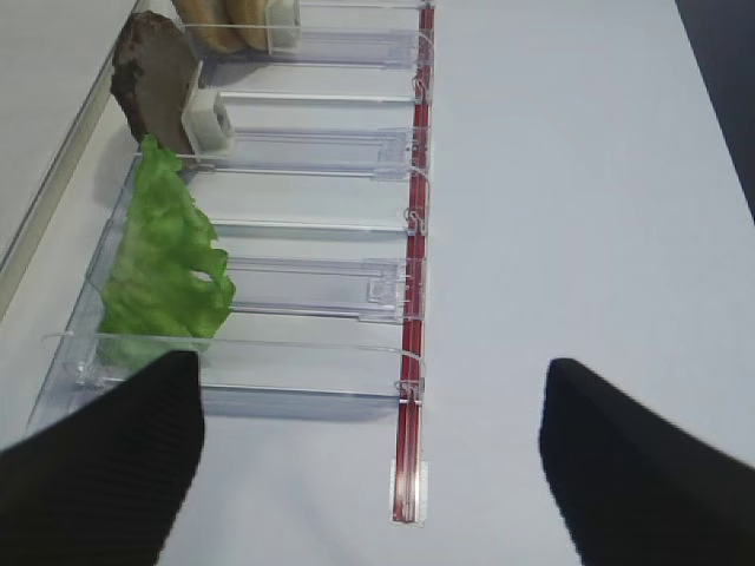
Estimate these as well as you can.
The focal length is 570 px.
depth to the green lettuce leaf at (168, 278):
27 centimeters
